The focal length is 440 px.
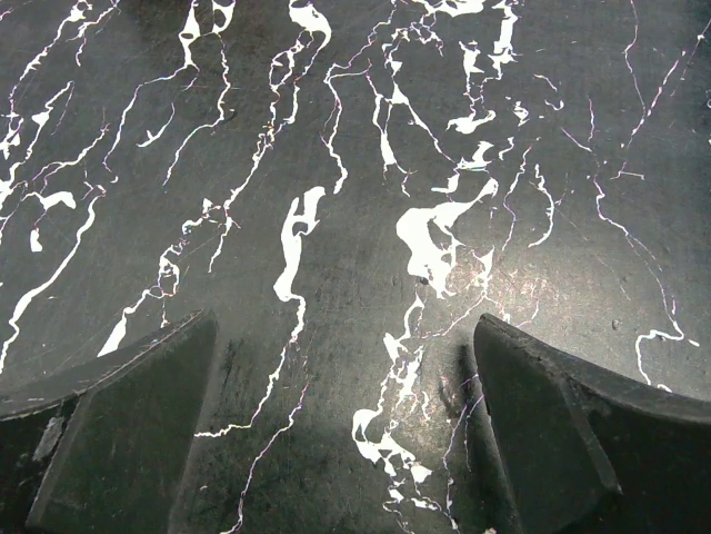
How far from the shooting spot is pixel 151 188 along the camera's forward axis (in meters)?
0.189

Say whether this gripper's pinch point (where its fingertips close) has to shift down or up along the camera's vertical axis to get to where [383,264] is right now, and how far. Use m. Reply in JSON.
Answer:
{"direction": "up", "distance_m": 0.021}

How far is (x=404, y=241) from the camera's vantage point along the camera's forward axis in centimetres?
17.5

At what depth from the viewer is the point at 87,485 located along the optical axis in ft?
0.257

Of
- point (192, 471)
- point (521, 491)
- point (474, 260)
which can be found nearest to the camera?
point (521, 491)

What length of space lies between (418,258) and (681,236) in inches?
4.17

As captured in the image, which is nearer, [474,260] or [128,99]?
[474,260]

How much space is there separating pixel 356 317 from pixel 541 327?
0.069 metres

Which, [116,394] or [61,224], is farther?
[61,224]

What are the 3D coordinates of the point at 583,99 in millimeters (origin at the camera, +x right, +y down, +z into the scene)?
(109, -79, 200)

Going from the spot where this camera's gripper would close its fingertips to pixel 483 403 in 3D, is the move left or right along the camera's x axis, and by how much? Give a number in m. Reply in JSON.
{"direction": "right", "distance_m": 0.049}

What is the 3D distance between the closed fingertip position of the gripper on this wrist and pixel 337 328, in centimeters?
1.4

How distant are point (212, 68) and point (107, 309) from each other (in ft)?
0.418

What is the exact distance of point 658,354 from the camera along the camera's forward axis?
0.155m

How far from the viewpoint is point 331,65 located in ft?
0.700

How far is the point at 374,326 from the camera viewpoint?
16.3 cm

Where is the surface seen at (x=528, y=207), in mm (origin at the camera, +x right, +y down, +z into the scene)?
(75, -26, 179)

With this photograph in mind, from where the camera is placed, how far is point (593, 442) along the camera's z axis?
3.02 inches

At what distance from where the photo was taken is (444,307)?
16.4cm

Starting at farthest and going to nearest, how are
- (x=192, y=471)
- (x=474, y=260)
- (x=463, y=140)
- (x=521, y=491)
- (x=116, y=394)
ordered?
(x=463, y=140) > (x=474, y=260) > (x=192, y=471) > (x=521, y=491) > (x=116, y=394)

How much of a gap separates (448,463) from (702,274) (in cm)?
12.3

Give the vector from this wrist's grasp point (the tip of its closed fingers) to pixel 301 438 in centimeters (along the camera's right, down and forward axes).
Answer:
(-1.4, 3.9, -0.1)

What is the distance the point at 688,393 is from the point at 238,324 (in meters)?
0.162

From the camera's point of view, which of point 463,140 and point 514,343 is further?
point 463,140

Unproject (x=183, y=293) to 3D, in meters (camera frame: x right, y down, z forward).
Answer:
(-0.064, 0.009, 0.170)

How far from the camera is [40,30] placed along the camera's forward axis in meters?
0.231

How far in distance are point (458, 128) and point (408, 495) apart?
0.150m
